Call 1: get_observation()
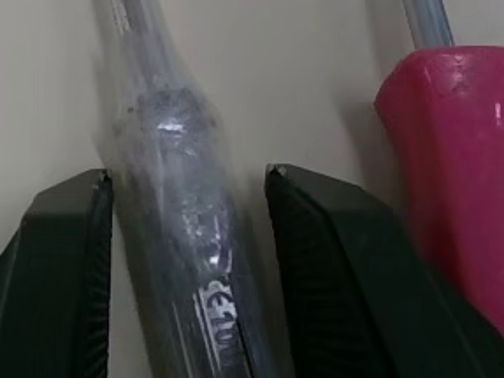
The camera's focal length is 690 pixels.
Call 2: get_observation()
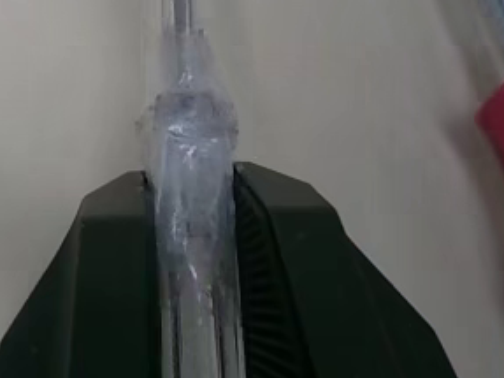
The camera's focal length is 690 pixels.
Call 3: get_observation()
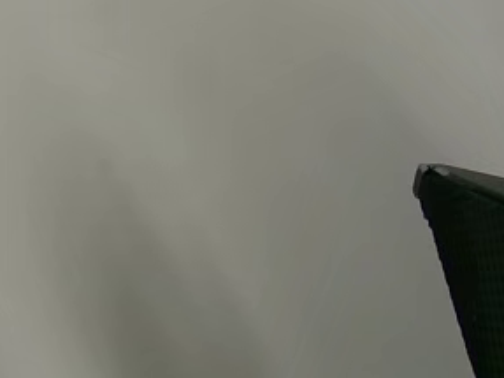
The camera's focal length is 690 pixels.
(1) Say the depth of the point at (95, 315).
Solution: 166 mm.
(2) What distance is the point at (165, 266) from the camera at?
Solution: 171 mm.
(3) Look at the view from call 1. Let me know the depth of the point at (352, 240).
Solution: 75 mm.
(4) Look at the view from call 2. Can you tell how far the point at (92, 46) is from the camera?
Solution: 141 mm.
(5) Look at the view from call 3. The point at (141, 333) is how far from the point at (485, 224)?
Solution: 99 mm.
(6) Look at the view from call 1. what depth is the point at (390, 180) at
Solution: 121 mm.
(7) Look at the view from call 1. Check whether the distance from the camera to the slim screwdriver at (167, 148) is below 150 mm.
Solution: Yes.
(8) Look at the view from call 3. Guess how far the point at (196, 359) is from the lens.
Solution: 164 mm.
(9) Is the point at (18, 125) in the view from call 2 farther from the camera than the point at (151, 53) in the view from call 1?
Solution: Yes.
